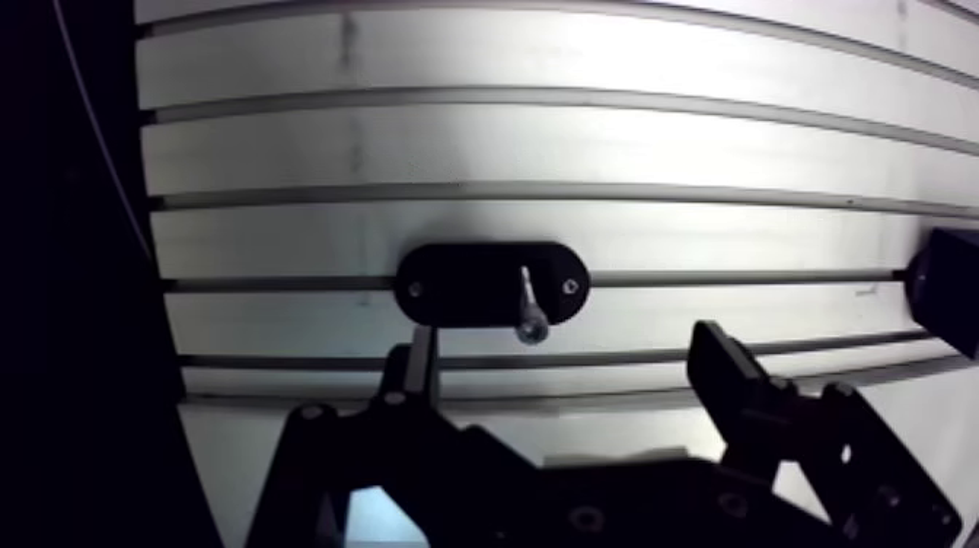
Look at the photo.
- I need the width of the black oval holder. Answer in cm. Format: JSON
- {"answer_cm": 4.5}
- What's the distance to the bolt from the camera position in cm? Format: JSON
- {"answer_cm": 26.2}
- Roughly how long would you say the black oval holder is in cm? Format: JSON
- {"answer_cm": 10.5}
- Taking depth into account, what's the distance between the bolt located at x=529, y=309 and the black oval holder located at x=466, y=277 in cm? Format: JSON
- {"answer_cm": 4.2}
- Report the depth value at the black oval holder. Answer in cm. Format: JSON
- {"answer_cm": 28.8}
